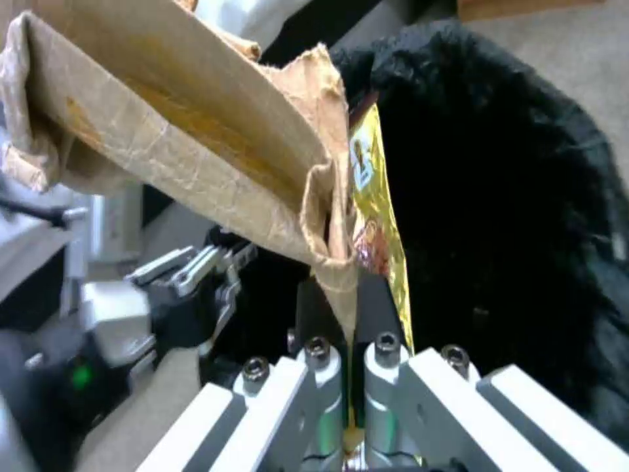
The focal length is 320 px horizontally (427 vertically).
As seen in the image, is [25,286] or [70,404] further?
[25,286]

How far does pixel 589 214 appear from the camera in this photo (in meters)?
0.167

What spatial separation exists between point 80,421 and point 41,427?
18 millimetres

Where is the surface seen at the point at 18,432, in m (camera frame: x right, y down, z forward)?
(-0.139, 0.070, 0.153)

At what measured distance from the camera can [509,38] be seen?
0.939 meters

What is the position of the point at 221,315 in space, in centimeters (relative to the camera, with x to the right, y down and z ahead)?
(-6.9, 4.6, 24.2)

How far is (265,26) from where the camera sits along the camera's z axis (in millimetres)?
647

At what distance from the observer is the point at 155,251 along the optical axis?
0.643 meters

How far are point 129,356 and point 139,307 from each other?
0.071 ft

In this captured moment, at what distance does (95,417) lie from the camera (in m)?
0.182

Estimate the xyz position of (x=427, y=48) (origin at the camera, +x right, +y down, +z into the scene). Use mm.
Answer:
(78, -96, 223)

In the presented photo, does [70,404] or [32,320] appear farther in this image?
[32,320]

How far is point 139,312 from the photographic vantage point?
192 millimetres

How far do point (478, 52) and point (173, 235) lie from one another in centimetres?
60.6

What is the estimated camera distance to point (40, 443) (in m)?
0.158

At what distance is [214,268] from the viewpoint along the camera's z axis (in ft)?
0.795

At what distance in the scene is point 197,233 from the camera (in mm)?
699

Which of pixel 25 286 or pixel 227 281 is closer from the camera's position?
pixel 227 281

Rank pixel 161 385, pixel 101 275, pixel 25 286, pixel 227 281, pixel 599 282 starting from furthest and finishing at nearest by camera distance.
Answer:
1. pixel 161 385
2. pixel 25 286
3. pixel 227 281
4. pixel 101 275
5. pixel 599 282

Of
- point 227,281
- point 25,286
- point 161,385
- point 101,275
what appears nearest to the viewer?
point 101,275

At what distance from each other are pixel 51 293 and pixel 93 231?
1.480ft

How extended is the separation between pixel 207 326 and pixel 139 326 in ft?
0.141
